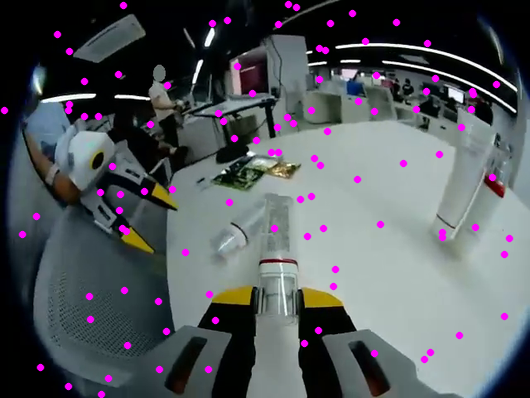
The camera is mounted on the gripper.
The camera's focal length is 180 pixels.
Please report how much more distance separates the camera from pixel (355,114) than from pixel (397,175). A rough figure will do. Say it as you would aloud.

One hundred eighty-six centimetres

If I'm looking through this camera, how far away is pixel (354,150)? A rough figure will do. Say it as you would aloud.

Forty-three centimetres

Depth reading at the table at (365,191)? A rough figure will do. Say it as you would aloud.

Twenty-nine centimetres

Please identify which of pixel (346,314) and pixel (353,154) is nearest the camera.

Pixel (346,314)

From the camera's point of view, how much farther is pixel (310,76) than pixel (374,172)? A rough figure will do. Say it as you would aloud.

Two hundred fifty-three centimetres

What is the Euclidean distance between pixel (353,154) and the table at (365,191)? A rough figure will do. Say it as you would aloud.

Seventeen centimetres

